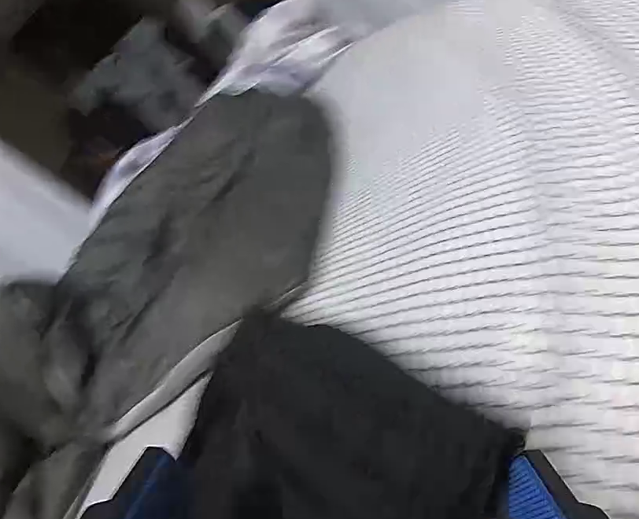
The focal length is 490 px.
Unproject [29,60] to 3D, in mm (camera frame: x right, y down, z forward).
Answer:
(-2630, -1909, 3629)

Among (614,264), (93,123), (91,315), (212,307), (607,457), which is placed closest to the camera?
(607,457)

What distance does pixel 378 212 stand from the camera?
16.63 inches

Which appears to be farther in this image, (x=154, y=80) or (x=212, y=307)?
(x=154, y=80)

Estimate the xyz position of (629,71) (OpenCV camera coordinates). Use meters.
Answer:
(0.197, -0.130, 0.254)

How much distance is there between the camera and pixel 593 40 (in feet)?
0.98

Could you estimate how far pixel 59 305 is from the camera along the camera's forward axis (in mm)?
821

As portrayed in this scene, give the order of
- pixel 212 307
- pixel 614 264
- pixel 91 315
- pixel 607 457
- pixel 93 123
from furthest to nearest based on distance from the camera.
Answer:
pixel 93 123 → pixel 91 315 → pixel 212 307 → pixel 614 264 → pixel 607 457

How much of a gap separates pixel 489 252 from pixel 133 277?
0.74 m

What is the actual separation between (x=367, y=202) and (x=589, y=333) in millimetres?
287

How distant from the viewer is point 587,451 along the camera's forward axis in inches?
6.08

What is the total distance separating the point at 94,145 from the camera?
341.5cm

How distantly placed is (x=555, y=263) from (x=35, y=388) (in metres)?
0.82

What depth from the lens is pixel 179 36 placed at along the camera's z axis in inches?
154.84

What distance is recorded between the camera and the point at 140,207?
1000 millimetres

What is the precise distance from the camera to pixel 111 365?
71.7 cm

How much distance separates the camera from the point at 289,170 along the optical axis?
67.1 centimetres

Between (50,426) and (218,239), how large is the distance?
45.6cm

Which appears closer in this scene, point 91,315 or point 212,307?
point 212,307

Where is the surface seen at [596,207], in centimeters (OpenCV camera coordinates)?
(14.5, -3.1, 22.7)

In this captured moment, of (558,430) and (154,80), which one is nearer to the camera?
(558,430)

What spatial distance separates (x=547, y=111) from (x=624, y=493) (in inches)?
10.25

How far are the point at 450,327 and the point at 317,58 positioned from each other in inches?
47.04
